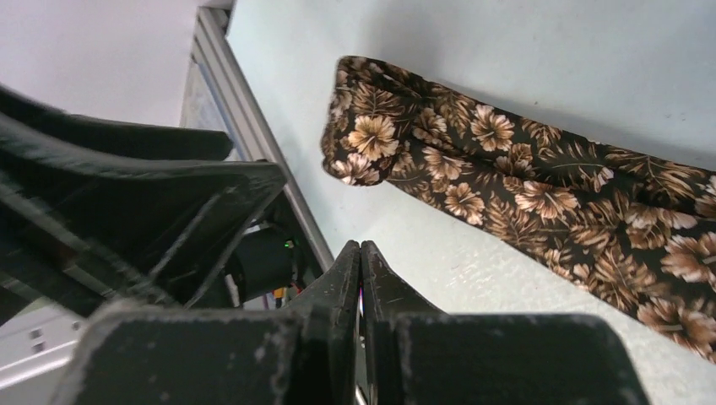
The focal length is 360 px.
I need to know which of the surface at (x=472, y=213) and the surface at (x=125, y=269) is farther from the camera.
A) the surface at (x=472, y=213)
B) the surface at (x=125, y=269)
=> A
What depth would a depth sensor at the camera report for the surface at (x=522, y=227)?
A) 0.079 metres
B) 0.378 metres
C) 0.172 metres
=> C
whether the surface at (x=442, y=223) is farther from the viewer than the surface at (x=518, y=84)
A) Yes
B) No
=> A
Along the viewing direction, how far away is the surface at (x=510, y=113)?
A) 0.332 metres
B) 0.172 metres
C) 0.643 metres
=> B
Estimate the true distance between the surface at (x=522, y=227) and the surface at (x=442, y=223).
A) 0.094 metres
B) 0.058 metres
=> B
Depth estimate for the surface at (x=96, y=107), please.
A) 0.113 metres
B) 0.301 metres
C) 0.491 metres
D) 0.184 metres
=> C
I'm wondering how far the surface at (x=472, y=213) is from the surface at (x=125, y=269).
A) 0.073 metres
B) 0.157 metres
=> B
